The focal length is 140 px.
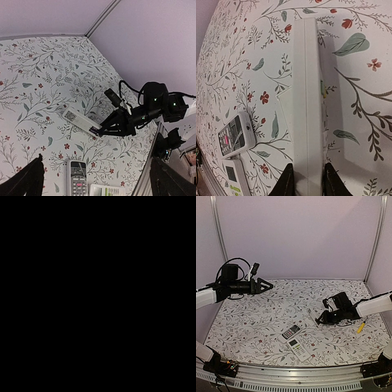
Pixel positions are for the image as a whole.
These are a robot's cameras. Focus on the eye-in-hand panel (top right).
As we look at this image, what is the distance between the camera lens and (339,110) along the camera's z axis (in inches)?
4.48

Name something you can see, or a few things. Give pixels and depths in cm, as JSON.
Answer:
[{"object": "white remote", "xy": [306, 81], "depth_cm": 8.8}]

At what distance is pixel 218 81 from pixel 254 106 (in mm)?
164

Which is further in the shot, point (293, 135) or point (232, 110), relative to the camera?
point (232, 110)

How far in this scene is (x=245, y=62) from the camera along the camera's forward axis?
0.216 m

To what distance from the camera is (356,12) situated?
0.107 m

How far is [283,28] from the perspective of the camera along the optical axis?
0.166m

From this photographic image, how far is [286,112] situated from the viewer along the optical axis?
151mm

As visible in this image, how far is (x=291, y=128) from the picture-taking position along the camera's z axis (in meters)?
0.145

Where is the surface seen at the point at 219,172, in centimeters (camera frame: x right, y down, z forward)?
(-19.0, 18.5, 28.2)

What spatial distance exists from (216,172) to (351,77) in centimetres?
38.4

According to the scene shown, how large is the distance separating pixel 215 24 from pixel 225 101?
0.356 metres

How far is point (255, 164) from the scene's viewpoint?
18.4cm

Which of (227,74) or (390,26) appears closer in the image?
(390,26)

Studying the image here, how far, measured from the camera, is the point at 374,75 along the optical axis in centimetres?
9.6

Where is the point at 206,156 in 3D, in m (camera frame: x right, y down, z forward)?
(-0.276, 0.179, 0.353)

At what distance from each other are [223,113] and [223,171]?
0.138m
